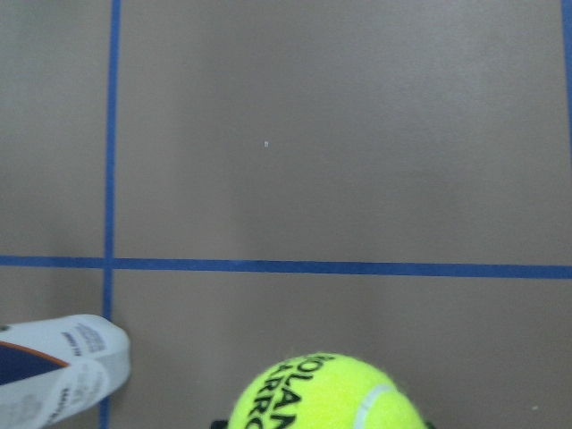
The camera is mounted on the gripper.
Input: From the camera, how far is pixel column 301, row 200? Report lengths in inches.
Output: Estimated at 14.1 inches.
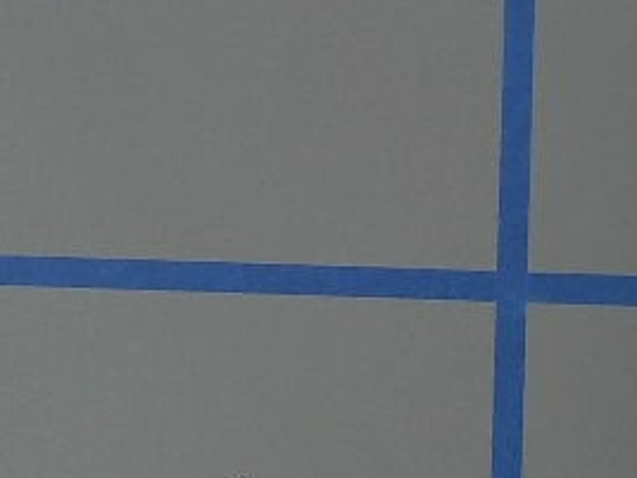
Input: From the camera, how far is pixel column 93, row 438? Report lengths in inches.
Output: Estimated at 14.0 inches.
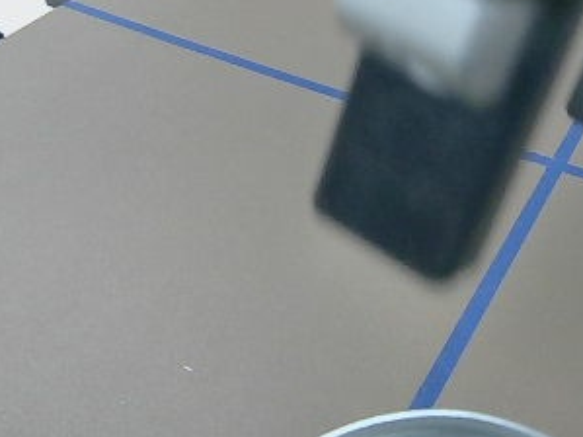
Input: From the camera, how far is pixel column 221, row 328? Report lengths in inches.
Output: Estimated at 18.1 inches.
